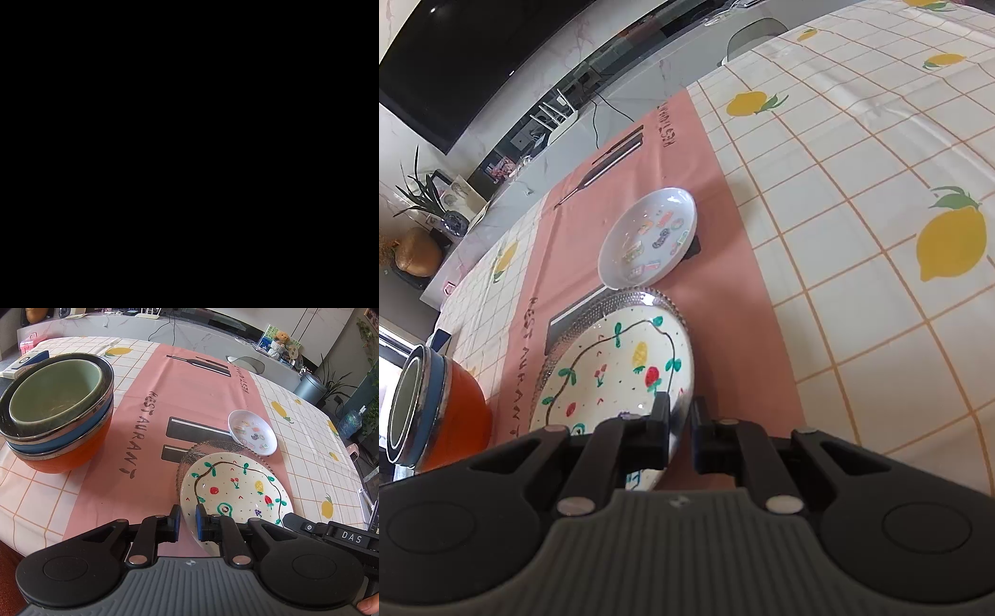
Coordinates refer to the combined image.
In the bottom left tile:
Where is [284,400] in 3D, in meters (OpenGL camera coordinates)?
(0.284, 0.201, -0.455)

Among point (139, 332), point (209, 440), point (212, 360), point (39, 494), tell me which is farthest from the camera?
point (139, 332)

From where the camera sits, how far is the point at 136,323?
1037 mm

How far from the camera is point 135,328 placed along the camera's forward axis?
1073mm

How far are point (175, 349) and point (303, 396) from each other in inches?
54.65

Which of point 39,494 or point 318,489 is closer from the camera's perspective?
point 39,494

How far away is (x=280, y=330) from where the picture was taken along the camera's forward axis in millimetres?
1132

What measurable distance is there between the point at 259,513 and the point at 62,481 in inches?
9.04

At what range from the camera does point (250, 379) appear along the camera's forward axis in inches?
17.82

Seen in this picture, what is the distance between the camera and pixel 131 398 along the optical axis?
264 millimetres

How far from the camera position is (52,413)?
14.3 centimetres

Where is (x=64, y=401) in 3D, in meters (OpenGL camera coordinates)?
(-0.140, 0.072, -0.151)

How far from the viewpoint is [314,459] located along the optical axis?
1.095ft

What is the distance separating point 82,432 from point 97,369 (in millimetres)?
67

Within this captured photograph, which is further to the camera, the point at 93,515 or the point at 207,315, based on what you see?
the point at 207,315

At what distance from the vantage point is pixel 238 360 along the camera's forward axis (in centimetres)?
103.9

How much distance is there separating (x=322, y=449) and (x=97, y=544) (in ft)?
1.70

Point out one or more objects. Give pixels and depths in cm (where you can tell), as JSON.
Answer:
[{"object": "small white dish", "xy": [252, 432], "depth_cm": 29.4}, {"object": "glass plate", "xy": [206, 449]}, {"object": "fruit plate", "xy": [234, 490], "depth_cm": 20.3}, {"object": "pink mat", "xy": [189, 386], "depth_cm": 33.0}]
